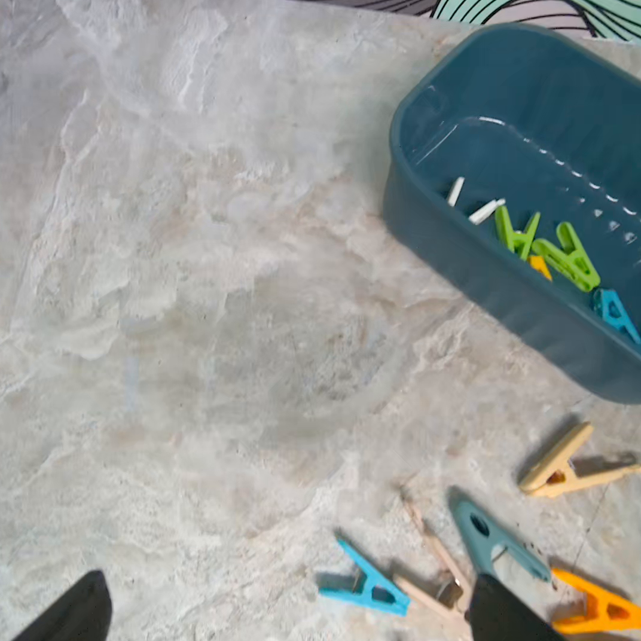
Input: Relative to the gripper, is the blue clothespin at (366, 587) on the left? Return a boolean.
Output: False
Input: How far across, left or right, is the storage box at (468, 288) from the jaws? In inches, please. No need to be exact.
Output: 5 to the right
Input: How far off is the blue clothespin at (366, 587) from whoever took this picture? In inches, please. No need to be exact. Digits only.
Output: 8
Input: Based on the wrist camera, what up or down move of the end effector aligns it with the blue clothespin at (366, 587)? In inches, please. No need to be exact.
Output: 4 down
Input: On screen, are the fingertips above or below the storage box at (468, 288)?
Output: Below
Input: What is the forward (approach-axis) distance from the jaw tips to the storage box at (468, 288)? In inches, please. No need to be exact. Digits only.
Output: 8
